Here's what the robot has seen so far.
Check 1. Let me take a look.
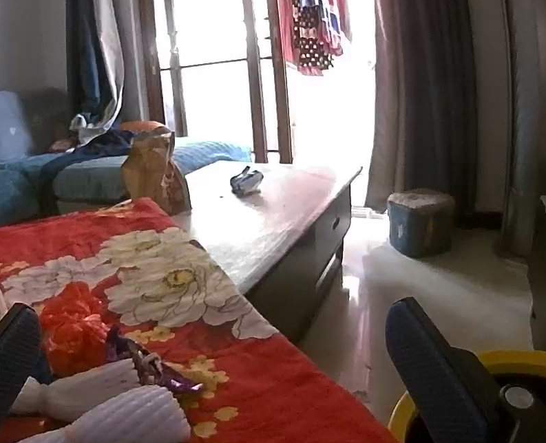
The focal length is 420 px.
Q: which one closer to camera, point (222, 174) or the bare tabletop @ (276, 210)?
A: The bare tabletop @ (276, 210).
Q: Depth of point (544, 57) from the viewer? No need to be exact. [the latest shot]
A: 5 ft.
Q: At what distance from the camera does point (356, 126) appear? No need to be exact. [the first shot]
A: 9 ft.
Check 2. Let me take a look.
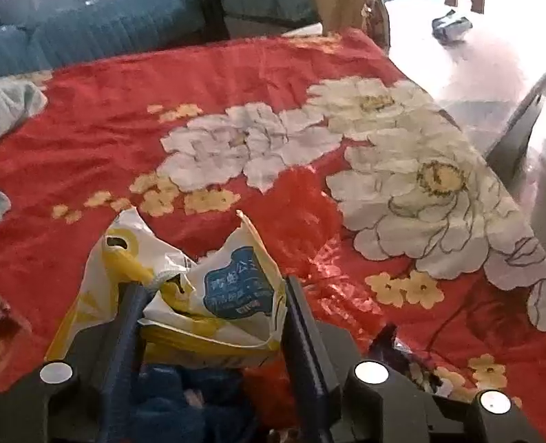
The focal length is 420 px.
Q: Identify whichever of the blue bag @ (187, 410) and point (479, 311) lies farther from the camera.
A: Point (479, 311).
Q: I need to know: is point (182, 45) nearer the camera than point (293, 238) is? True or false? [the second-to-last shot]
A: False.
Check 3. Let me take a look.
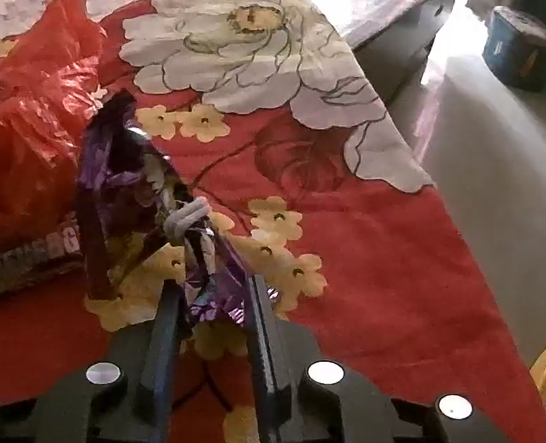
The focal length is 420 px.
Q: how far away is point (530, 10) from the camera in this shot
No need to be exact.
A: 5 ft.
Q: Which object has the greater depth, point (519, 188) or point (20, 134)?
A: Point (519, 188).
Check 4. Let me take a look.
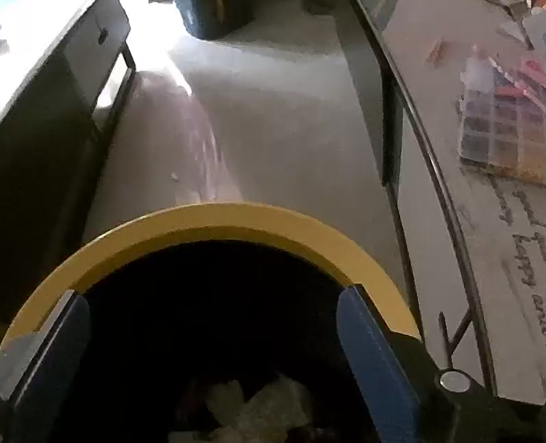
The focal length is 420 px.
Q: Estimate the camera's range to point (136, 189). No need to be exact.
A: 4 ft.
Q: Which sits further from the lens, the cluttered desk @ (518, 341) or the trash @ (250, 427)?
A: The trash.
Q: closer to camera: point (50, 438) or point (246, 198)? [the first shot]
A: Point (50, 438).
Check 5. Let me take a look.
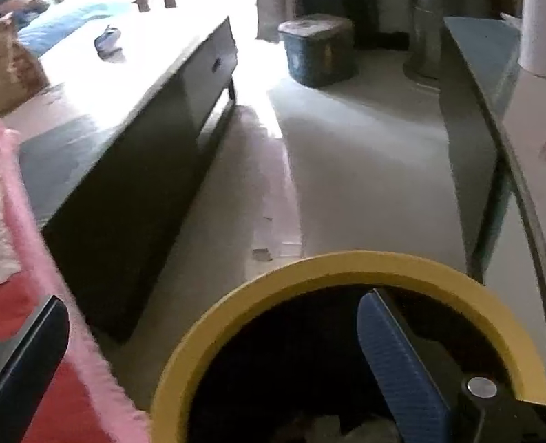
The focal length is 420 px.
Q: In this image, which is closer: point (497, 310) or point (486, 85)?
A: Point (497, 310).
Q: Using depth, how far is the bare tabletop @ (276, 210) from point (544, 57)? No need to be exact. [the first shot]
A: 4 ft.
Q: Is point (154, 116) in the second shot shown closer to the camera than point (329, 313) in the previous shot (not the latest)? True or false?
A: False.
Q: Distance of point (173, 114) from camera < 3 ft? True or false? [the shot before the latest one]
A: False.
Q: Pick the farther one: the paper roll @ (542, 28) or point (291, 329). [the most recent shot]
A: The paper roll @ (542, 28).
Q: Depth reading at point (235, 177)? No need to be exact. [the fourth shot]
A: 4 ft.
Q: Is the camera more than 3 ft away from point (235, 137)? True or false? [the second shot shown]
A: False.
